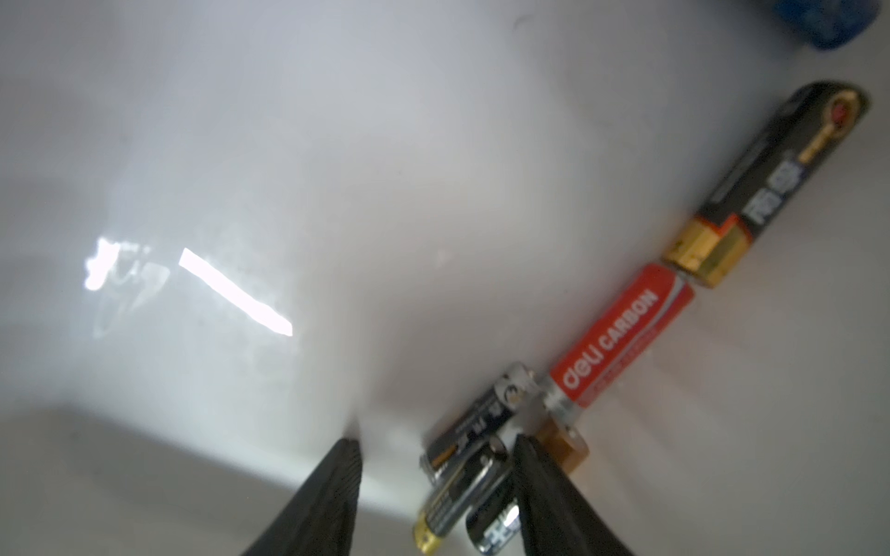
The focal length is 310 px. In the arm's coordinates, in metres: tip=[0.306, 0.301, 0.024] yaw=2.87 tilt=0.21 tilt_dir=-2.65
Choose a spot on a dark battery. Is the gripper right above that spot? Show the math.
Dark battery: at (514, 390)
Going straight down, the gripper lands at: (440, 454)
Error right in the image ≈ 0.021 m
Error up in the image ≈ 0.020 m
Image right, in the arm's axes = (cos(yaw), sin(yaw)) = (cos(2.87), sin(2.87)) = (-0.963, 0.268)
Image up, in the arm's axes = (-sin(yaw), cos(yaw)) = (-0.268, -0.963)
Move = error right × image right + error up × image up = 0.021 × (-0.963, 0.268) + 0.020 × (-0.268, -0.963) = (-0.026, -0.014) m
New position = tip + move = (0.306, 0.301) + (-0.026, -0.014) = (0.280, 0.287) m
Length of the move = √((-0.026)² + (-0.014)²) = 0.030 m
Lined up (within 0.02 m)? 0.030 ≥ 0.02, so no
